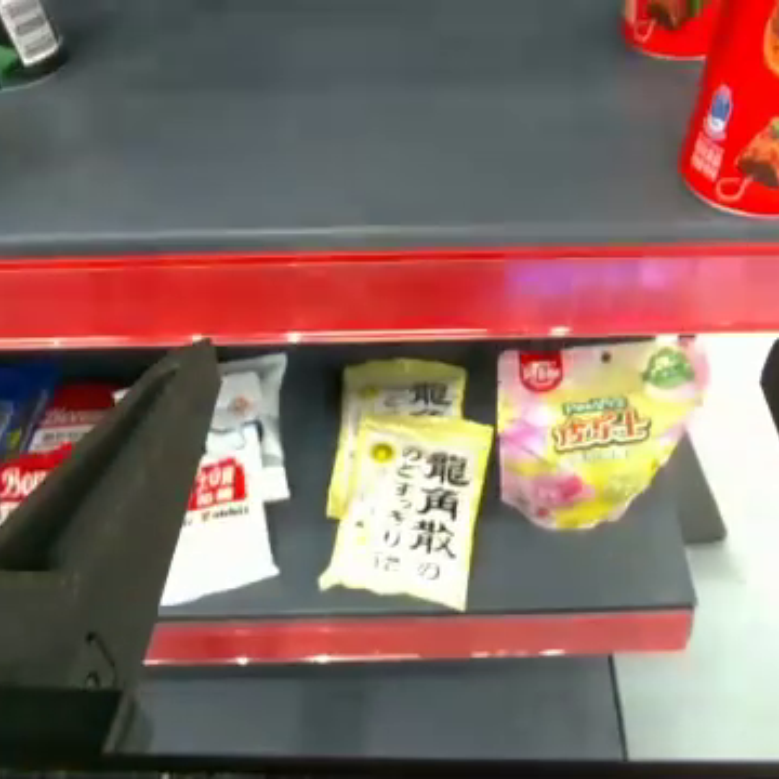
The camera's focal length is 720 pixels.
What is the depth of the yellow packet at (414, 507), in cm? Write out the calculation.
Physical size: about 11.8 cm
Endpoints: (351, 497), (475, 517)
Size in the image = sqrt((475 - 351)^2 + (517 - 497)^2) = 126 px
Distance from the camera = focal length * physical size / size in the image = 720 * 11.8 / 126 = 67.4 cm
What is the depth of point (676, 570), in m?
0.663
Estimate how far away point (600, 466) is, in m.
0.622
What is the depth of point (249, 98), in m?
0.391
